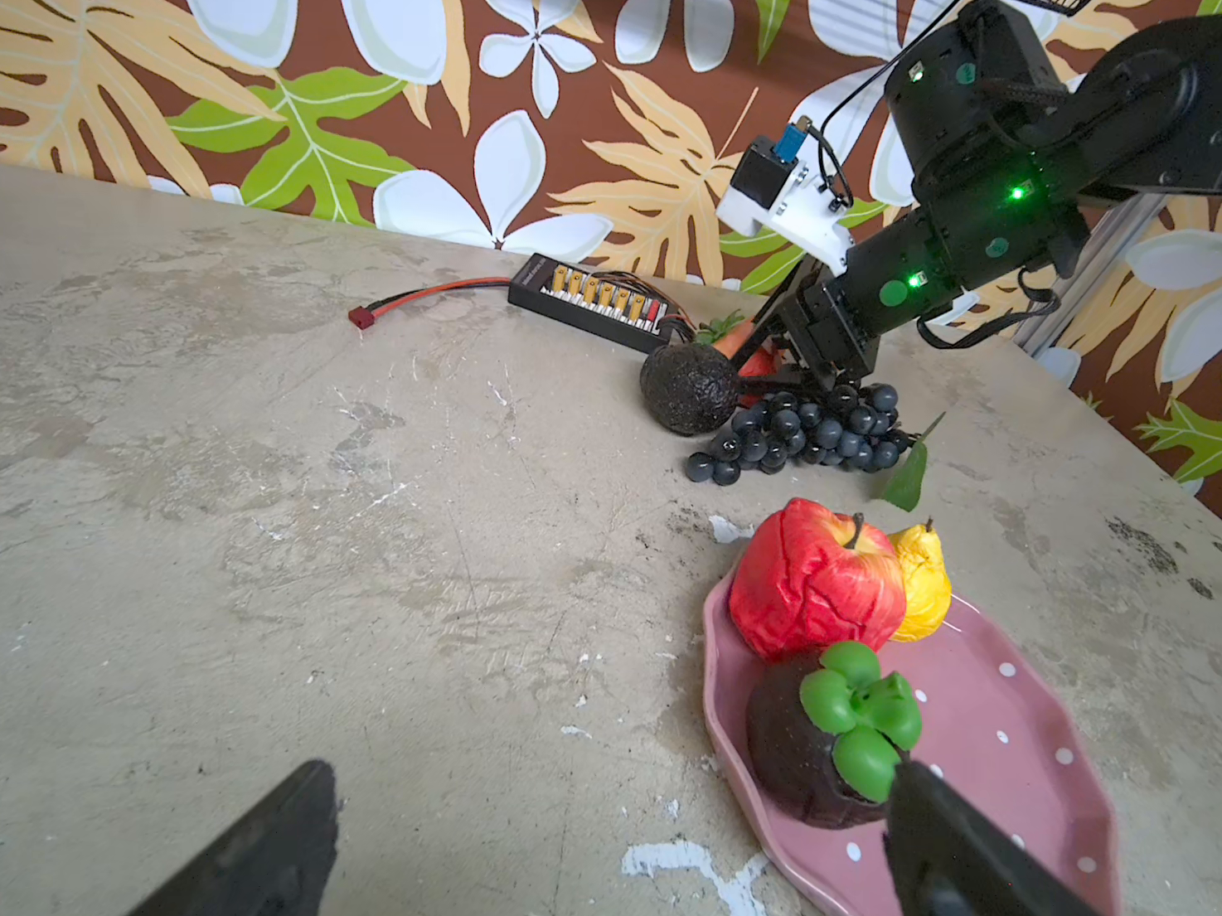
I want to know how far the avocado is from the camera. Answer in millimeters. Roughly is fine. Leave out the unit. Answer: 360
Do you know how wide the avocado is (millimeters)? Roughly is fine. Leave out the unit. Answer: 63
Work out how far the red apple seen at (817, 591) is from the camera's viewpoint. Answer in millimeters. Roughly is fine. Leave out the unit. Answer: 232
